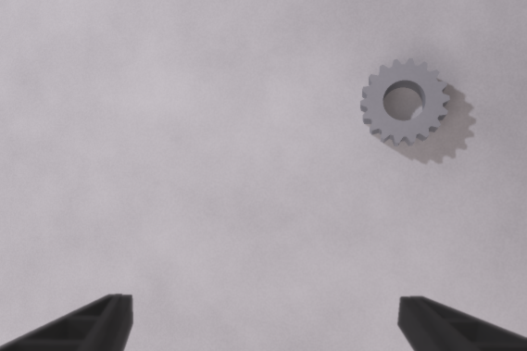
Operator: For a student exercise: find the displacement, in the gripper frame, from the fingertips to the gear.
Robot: right 5.8 cm, then up 4.8 cm, then forward 8.0 cm
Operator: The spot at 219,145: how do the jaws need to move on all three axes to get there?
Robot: left 1.2 cm, then up 2.1 cm, then forward 10.3 cm
